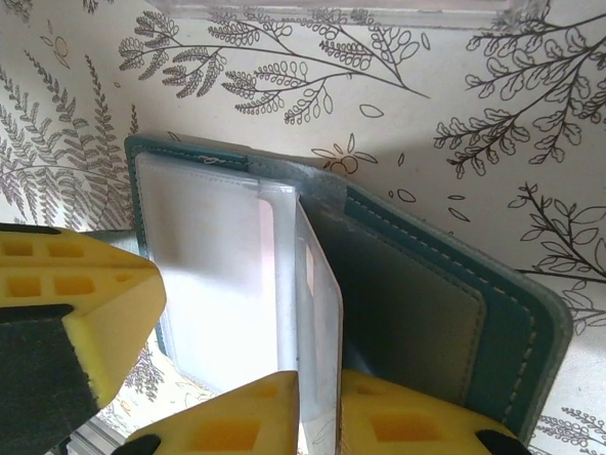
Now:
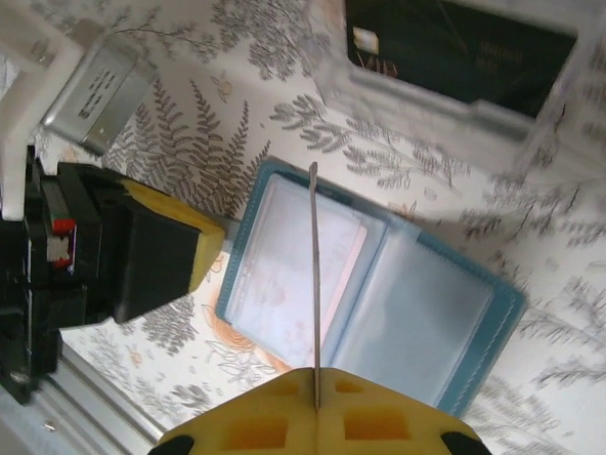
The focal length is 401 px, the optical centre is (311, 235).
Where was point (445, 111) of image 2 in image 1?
out of view
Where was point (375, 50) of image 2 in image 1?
out of view
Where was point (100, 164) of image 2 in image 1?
[5, 197]
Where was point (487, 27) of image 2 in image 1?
out of view
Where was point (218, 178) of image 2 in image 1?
[105, 178]
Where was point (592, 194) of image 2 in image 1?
out of view
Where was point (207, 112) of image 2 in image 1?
[58, 90]
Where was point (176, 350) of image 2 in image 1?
[153, 395]
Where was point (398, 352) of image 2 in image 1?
hidden
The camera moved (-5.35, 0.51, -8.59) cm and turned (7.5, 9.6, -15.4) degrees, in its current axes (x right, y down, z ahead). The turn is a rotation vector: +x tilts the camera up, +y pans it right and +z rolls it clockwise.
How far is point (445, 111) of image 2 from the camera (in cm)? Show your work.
In image 1: out of view, so can't triangulate
Depth ≈ 17.3 cm
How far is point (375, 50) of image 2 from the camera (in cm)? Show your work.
In image 1: out of view, so can't triangulate
Depth ≈ 16.9 cm
